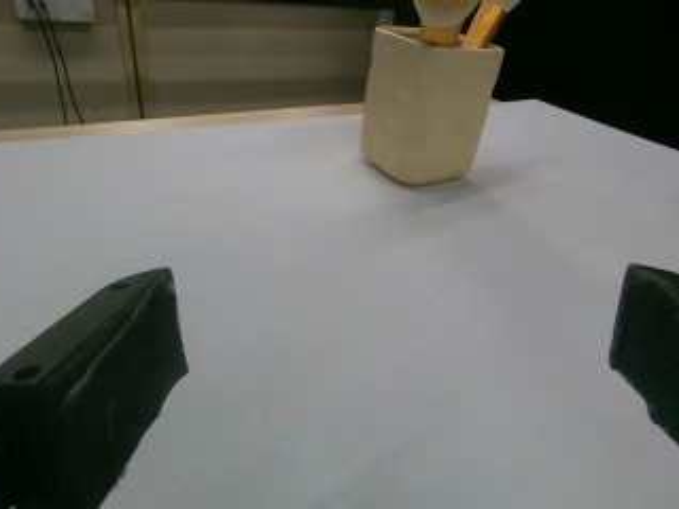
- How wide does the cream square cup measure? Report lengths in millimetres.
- approximately 95 millimeters
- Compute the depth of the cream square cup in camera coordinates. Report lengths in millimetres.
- approximately 329 millimeters
